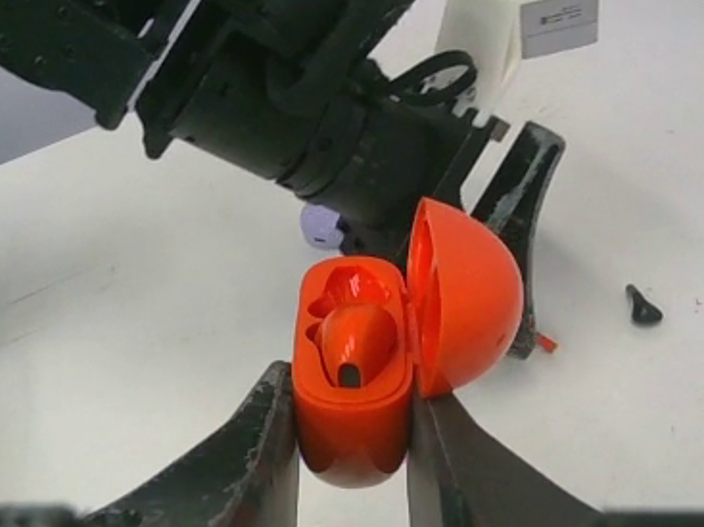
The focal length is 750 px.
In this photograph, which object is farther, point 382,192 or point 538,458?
point 538,458

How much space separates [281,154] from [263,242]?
0.241 meters

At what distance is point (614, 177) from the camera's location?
0.521 metres

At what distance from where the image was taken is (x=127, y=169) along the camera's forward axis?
63.9 cm

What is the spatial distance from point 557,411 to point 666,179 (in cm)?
21.4

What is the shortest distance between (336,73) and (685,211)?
1.012ft

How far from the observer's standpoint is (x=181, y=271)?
1.720ft

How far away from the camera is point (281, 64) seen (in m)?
0.275

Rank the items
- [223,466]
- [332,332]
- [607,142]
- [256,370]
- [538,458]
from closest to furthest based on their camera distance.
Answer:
[223,466]
[332,332]
[538,458]
[256,370]
[607,142]

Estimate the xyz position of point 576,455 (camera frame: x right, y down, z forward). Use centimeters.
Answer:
(11.1, 9.5, 36.4)

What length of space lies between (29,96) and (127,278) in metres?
0.322

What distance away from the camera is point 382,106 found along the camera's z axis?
309 millimetres

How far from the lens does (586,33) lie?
0.319m

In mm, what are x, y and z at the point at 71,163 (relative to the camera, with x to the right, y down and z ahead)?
(-247, -88, 664)

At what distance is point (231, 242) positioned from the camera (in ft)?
1.769

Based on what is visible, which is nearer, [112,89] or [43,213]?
[112,89]

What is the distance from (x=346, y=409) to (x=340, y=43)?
0.174 m

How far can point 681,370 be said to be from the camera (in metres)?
0.390

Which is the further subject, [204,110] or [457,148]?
[457,148]

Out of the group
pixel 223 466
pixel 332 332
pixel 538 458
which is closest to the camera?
pixel 223 466

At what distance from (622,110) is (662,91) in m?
0.042

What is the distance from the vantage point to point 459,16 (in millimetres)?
334

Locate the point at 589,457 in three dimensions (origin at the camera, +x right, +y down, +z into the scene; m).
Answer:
(0.117, 0.095, 0.362)
